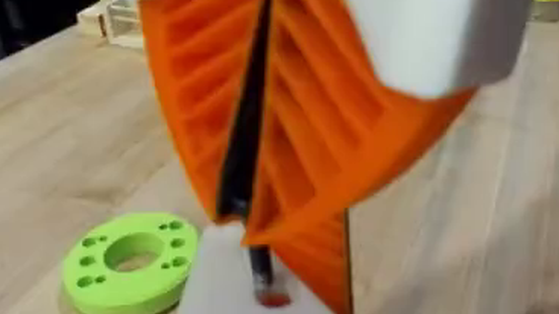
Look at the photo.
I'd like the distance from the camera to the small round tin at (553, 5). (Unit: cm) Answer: 74.1cm
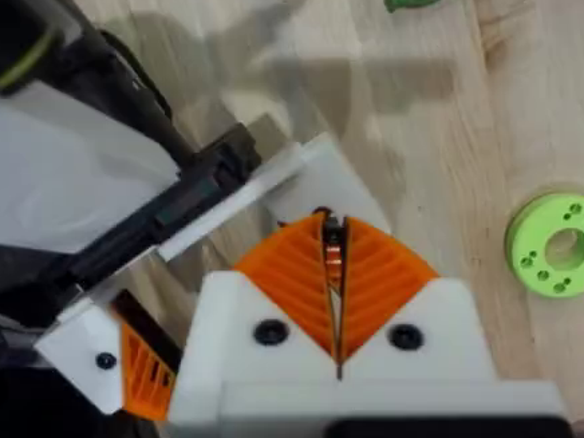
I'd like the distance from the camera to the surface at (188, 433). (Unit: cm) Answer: 10.6cm
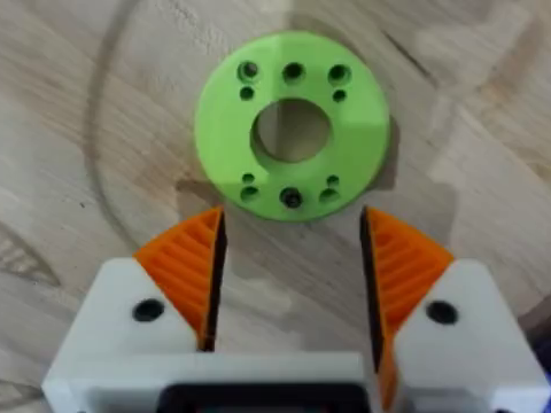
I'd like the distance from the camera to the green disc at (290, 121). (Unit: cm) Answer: 20.3cm
